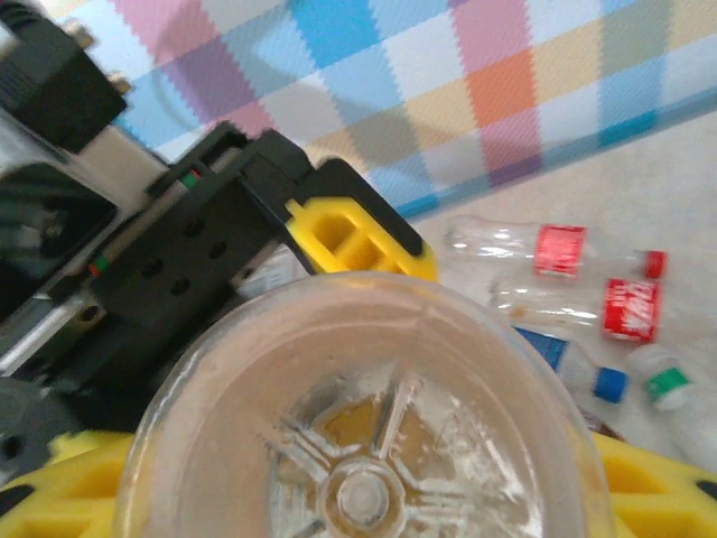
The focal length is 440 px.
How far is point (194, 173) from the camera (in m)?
0.136
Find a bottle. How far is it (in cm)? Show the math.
Pixel: (561, 251)
Opposite edges: (553, 274), (558, 225)
Apparent size = √((558 - 553)² + (274 - 225)²) = 49 px
Actual size ≈ 5.7 cm
Distance from the camera = focal length · actual size / apparent size = 440 · 5.7 / 49 = 51.2 cm
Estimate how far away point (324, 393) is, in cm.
6.6
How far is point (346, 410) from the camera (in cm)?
6.5
